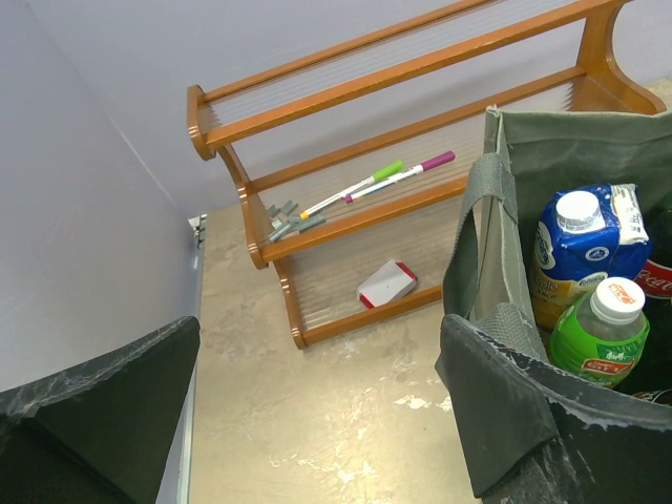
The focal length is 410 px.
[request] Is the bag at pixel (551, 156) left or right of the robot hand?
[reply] Right
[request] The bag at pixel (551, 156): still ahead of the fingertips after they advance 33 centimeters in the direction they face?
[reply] No
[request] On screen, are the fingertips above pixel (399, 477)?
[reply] Yes
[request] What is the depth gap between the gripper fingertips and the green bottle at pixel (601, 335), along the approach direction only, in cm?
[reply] Roughly 7.3 centimeters
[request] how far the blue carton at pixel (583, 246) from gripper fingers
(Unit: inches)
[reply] Roughly 9.8 inches
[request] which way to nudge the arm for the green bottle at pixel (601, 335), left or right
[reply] Right
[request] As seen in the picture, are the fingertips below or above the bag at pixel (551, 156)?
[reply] Below
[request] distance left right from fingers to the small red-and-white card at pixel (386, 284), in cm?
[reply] Right: 7.3 centimeters
